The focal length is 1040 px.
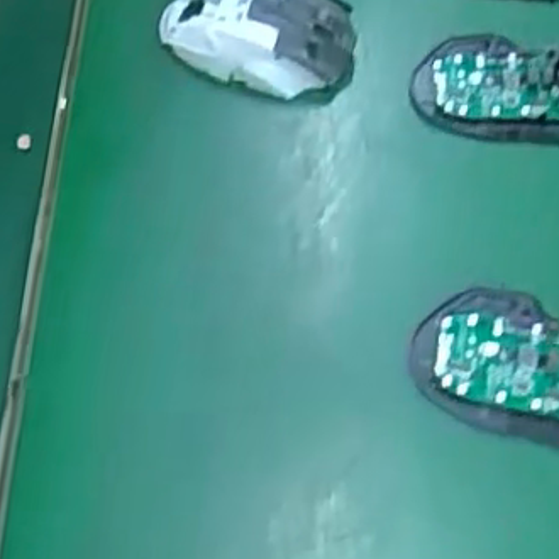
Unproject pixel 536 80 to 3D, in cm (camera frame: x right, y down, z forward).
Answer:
(15.0, -11.6, 59.5)

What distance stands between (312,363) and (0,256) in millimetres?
178

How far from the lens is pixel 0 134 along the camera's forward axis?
605 mm

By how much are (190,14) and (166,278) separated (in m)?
0.165

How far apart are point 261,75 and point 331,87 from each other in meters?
0.041

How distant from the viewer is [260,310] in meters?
0.548

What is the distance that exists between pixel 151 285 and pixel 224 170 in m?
0.079

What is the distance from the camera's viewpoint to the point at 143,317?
563 mm

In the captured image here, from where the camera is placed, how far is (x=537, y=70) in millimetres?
596

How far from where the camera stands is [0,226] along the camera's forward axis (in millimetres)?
579

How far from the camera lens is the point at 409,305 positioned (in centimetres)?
54.2

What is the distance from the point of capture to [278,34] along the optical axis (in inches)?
23.33

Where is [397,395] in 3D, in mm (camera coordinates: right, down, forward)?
(58, 56, 521)

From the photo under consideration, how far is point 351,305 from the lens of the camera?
545 millimetres

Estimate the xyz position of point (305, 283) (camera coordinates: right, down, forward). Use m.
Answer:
(0.014, 0.001, 0.555)

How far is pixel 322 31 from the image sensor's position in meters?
0.598
